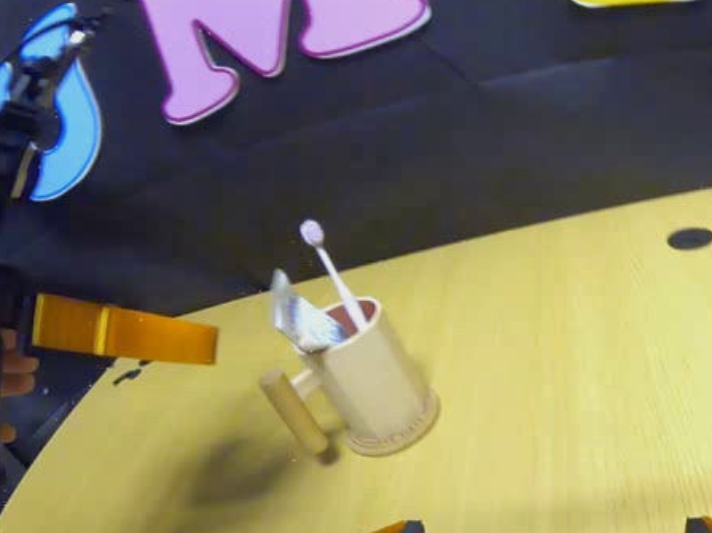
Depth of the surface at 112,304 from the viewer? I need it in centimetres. 92.7 centimetres.
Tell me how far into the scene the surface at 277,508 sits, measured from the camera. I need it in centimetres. 37.0 centimetres.
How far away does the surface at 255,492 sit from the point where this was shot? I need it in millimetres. 400 millimetres.
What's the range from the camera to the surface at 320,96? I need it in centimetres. 61.1 centimetres.
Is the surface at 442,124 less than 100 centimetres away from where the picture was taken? Yep.
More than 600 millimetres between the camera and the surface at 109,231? Yep.
